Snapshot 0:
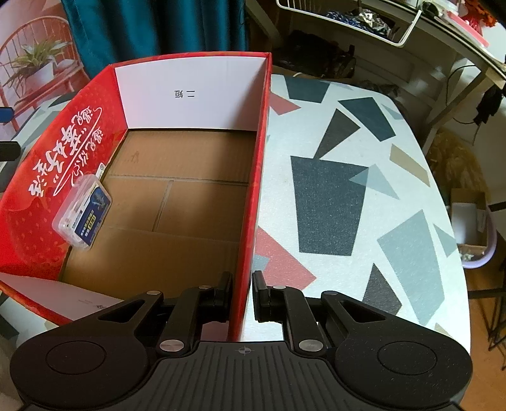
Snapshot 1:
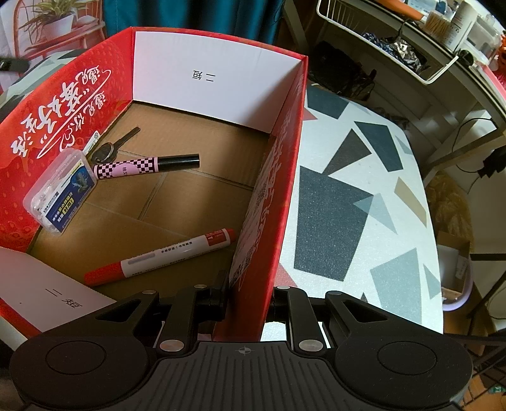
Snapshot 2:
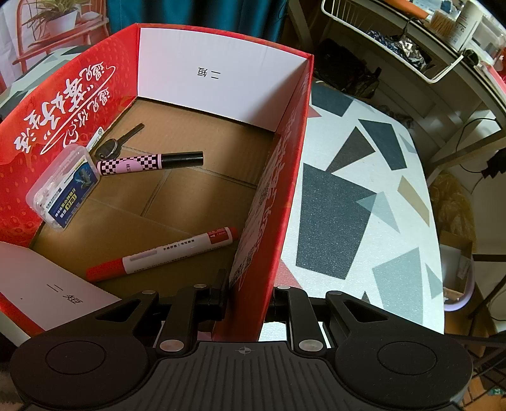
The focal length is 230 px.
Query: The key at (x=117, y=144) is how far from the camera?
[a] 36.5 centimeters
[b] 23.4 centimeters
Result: [b]
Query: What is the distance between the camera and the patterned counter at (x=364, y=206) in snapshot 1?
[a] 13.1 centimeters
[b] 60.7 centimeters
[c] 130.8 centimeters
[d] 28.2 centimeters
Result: [d]
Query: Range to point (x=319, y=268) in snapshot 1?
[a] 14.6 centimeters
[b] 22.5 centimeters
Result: [b]
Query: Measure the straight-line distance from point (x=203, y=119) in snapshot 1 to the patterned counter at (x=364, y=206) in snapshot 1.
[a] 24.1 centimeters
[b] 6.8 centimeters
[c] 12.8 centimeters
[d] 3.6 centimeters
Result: [a]
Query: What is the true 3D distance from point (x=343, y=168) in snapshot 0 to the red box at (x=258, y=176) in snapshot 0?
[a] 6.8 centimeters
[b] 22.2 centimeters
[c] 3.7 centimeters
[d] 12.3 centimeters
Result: [b]
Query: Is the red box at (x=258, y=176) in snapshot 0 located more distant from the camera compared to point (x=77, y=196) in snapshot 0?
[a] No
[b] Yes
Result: [a]
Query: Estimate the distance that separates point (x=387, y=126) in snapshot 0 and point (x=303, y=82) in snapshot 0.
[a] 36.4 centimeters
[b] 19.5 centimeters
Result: [b]
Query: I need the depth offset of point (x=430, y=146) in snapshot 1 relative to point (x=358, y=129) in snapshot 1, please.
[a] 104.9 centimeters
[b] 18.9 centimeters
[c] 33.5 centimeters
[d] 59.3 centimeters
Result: [d]
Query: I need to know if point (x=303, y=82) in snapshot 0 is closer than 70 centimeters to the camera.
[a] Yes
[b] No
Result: [a]
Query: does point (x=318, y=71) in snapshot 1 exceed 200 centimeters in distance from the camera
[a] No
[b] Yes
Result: [a]
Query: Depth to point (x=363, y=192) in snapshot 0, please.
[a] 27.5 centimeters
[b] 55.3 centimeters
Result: [a]
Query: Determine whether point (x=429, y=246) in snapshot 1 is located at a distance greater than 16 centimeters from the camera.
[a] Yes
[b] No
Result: [a]
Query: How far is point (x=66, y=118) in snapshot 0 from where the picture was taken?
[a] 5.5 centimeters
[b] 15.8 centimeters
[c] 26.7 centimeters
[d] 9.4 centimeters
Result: [b]
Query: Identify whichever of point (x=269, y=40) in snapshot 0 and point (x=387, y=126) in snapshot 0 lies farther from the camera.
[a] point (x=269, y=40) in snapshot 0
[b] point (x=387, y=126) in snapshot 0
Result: [a]
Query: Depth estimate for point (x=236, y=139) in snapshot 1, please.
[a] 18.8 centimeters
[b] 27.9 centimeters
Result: [b]
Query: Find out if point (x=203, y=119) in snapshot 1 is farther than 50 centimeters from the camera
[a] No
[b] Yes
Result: [a]
